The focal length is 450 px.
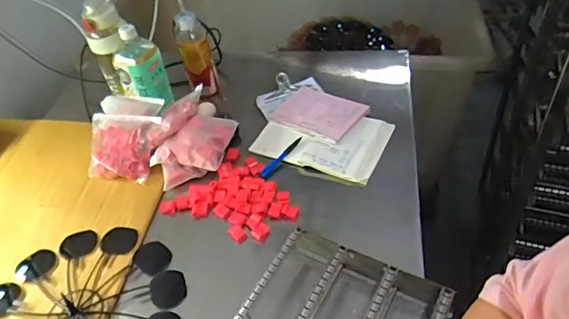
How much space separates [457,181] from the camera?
5.513ft

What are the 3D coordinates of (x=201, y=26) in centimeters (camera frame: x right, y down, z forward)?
(-18.8, -30.0, 101.8)

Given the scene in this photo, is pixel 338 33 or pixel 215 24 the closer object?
pixel 338 33

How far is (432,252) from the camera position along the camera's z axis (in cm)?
172.5

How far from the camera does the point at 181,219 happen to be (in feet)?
2.62

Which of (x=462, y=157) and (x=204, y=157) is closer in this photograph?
(x=204, y=157)

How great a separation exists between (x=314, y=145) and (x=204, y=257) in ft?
0.99

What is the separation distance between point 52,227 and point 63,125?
0.26m

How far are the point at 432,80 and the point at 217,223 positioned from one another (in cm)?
82.2

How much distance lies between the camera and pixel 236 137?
0.97m

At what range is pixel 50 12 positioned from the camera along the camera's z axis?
3.229 ft

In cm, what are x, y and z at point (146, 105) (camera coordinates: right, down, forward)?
(-27.7, -10.9, 90.2)

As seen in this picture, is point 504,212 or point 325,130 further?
point 504,212

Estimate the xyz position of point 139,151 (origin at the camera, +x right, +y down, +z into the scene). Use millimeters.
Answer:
(-277, -15, 858)

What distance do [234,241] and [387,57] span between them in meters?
0.70

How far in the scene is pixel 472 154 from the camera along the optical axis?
66.01 inches

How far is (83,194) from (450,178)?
1.29 m

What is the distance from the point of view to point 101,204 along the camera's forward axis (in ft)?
2.72

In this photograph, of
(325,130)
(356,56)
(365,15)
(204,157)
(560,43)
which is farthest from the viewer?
(365,15)

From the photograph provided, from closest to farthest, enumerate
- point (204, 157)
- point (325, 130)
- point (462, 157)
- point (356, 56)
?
point (204, 157)
point (325, 130)
point (356, 56)
point (462, 157)

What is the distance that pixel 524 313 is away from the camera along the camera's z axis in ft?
1.26

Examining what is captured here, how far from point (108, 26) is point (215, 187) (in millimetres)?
394

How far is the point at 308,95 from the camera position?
40.03 inches
